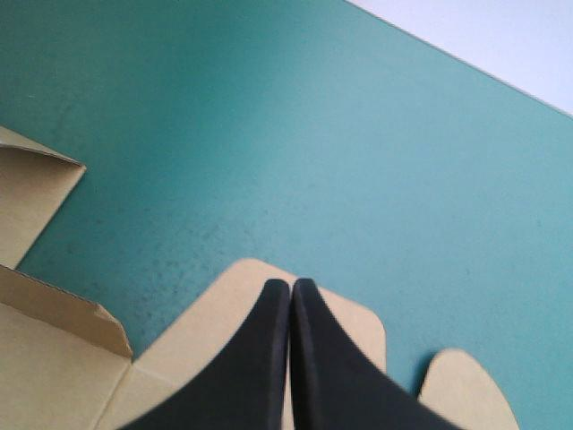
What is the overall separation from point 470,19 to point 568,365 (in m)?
0.375

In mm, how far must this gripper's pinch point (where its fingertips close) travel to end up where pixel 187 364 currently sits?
204

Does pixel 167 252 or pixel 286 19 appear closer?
pixel 167 252

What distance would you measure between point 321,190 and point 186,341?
158 mm

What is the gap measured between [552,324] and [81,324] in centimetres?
35.3

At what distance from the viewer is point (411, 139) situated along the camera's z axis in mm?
412

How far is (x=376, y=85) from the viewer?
431 millimetres

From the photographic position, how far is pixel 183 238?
330mm

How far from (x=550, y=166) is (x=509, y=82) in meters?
0.108

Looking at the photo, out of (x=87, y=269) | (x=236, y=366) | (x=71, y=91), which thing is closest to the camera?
(x=236, y=366)

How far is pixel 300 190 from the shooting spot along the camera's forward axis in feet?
1.200

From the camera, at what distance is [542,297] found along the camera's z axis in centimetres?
37.0

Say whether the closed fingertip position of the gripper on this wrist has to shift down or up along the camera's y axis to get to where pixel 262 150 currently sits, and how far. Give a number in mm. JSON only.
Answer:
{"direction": "up", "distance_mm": 69}

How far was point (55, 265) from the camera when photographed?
30.4 centimetres

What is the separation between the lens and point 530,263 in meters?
0.381

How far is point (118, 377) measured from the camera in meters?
0.286

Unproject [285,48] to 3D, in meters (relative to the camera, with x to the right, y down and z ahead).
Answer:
(0.000, -0.139, 0.423)

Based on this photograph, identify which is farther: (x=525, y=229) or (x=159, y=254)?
(x=525, y=229)

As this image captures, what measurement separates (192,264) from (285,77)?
0.634 ft

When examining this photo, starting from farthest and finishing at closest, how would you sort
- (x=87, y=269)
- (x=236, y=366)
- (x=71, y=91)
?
1. (x=71, y=91)
2. (x=87, y=269)
3. (x=236, y=366)

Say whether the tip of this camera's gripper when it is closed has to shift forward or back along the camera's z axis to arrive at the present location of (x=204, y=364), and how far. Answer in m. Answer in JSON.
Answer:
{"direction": "forward", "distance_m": 0.177}

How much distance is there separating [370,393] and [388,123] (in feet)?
1.207

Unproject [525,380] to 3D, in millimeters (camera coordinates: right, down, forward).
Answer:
(183, 141, 339)

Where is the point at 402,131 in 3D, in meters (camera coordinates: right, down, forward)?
(0.109, -0.059, 0.414)

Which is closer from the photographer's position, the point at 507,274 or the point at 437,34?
the point at 507,274

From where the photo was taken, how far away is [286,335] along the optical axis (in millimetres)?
96

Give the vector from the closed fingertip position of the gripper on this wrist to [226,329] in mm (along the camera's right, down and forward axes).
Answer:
(-42, 63, 189)
